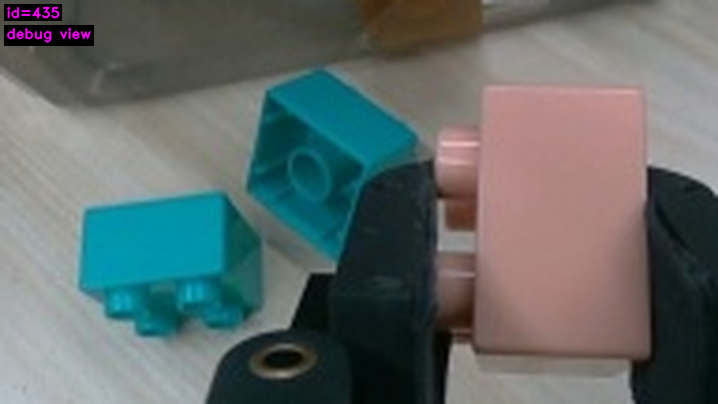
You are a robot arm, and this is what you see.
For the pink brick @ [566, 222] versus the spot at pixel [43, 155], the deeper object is the spot at pixel [43, 155].
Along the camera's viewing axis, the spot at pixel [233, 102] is 23 centimeters out.
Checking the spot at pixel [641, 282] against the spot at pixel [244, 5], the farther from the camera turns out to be the spot at pixel [244, 5].
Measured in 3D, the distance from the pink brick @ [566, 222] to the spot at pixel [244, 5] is 12 centimeters.
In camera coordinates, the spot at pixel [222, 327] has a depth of 20 centimeters.
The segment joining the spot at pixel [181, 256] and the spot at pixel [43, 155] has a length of 8 centimeters.
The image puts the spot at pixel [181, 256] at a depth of 18 centimeters.
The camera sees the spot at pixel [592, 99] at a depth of 10 centimeters.
